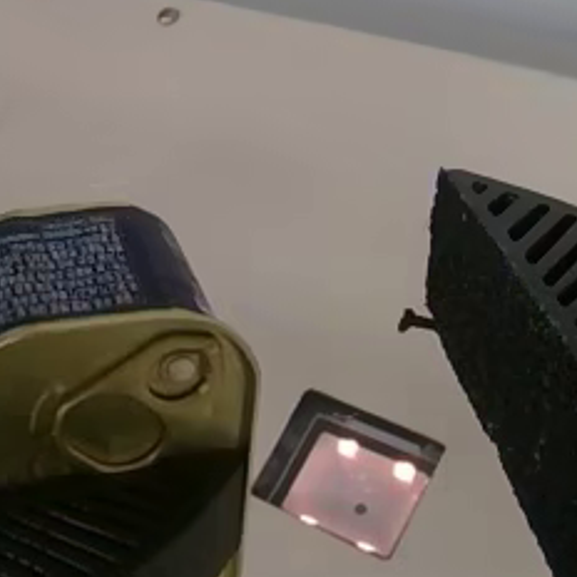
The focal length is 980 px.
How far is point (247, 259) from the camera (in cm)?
46.2
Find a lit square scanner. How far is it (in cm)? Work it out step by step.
Position in the image: (349, 473)
Edge pixels: (279, 437), (417, 506)
Size in pixels = sqrt((417 - 279)**2 + (506 - 437)**2) = 154 px
True size ~ 6.1 cm
Depth = focal length * true size / size in pixels = 980 * 6.1 / 154 = 38.8 cm
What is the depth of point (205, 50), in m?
0.56
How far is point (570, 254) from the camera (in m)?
0.10
